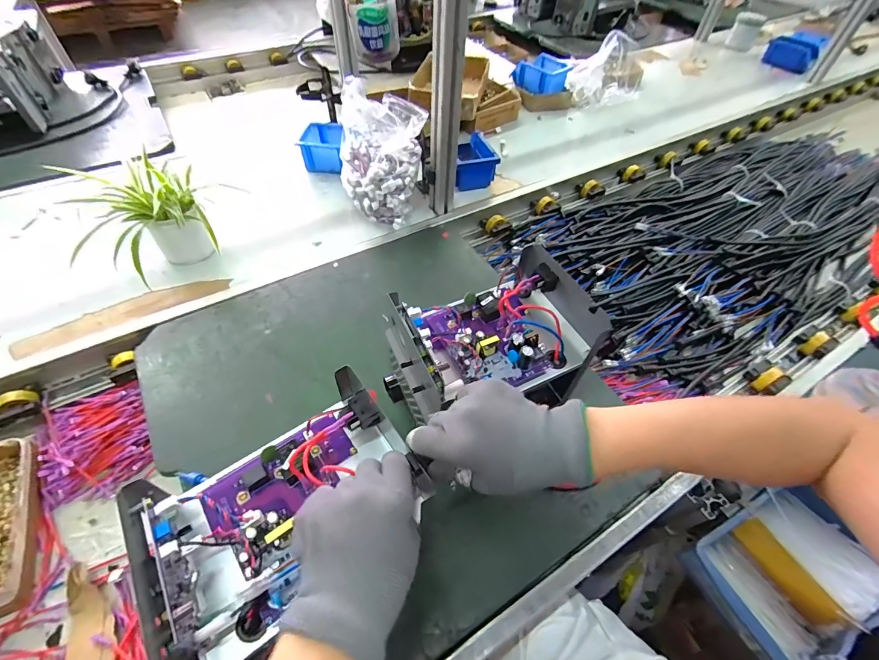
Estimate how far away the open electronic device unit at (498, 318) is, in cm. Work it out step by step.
Opposite edges: (385, 389), (607, 315)
Physical size ~ 27.2 cm
Apparent size = sqrt((607 - 385)**2 + (389 - 315)**2) = 234 px
Focal length ~ 400 px
Distance from the camera = focal length * physical size / apparent size = 400 * 27.2 / 234 = 46.5 cm
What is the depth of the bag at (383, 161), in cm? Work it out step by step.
Opposite edges: (389, 94), (372, 220)
Physical size ~ 25.2 cm
Apparent size = sqrt((389 - 372)**2 + (220 - 94)**2) = 127 px
Distance from the camera = focal length * physical size / apparent size = 400 * 25.2 / 127 = 79.4 cm
